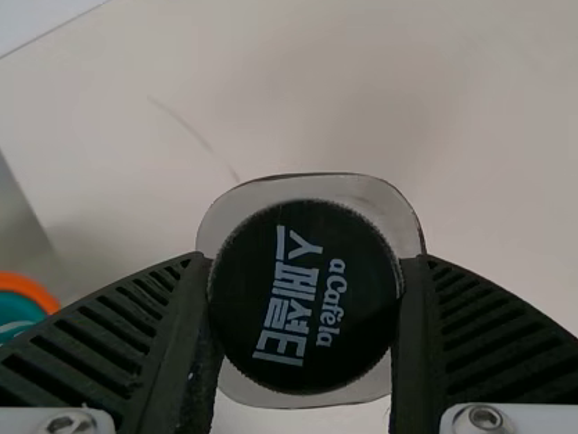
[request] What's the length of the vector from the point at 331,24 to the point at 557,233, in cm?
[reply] approximately 22.8 cm
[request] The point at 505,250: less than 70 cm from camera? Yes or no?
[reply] yes
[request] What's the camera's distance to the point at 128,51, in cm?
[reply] approximately 42.3 cm
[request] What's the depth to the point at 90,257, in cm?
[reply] approximately 37.4 cm
